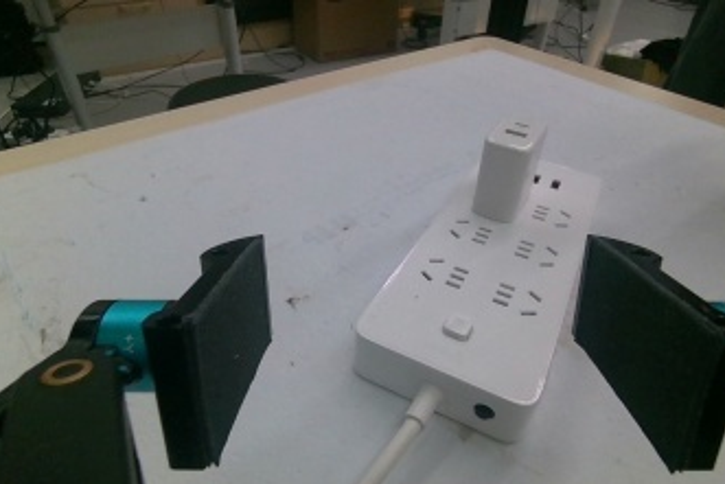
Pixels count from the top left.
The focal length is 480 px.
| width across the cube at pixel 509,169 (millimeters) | 33 |
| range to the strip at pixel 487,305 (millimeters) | 235 |
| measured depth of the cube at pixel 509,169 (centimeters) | 26.9 |
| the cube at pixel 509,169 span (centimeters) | 6.0 |
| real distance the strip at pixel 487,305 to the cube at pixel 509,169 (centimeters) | 8.4 |
